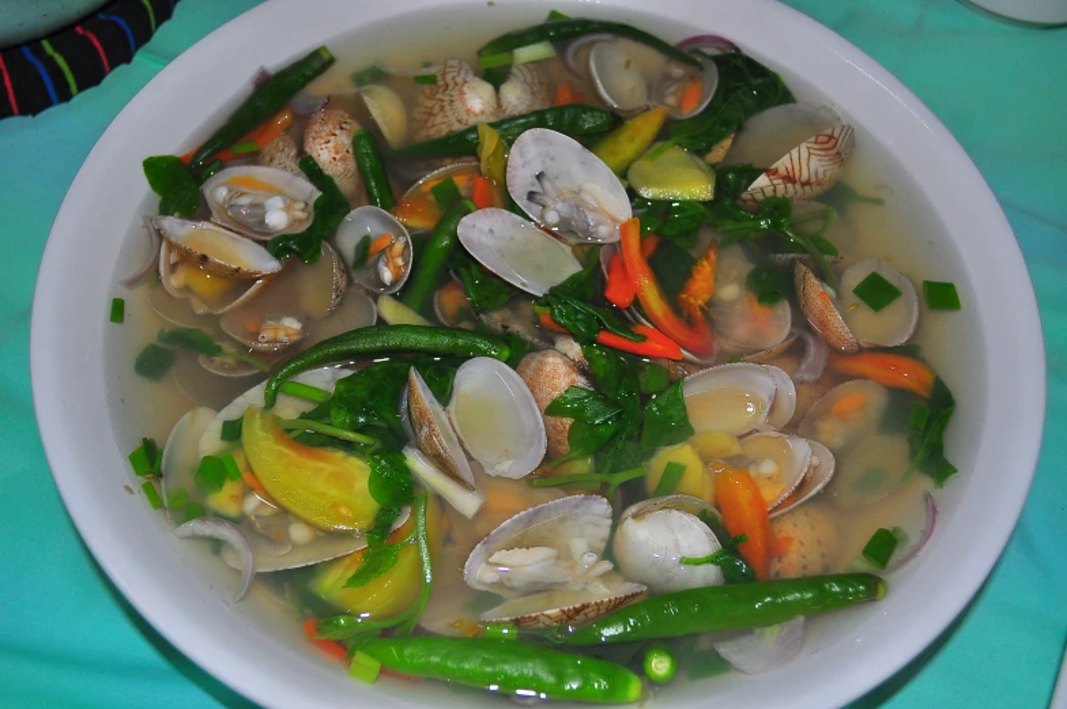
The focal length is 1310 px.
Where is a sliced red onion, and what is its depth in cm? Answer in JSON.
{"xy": [764, 647], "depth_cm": 34.6}
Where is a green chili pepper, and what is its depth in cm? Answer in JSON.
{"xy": [727, 608], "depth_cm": 34.2}
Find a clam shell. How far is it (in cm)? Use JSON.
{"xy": [217, 249], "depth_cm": 38.0}
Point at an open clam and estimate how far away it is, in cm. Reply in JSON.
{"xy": [550, 565], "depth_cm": 35.0}
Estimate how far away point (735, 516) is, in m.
0.36
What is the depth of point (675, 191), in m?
0.40
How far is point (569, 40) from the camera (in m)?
0.43
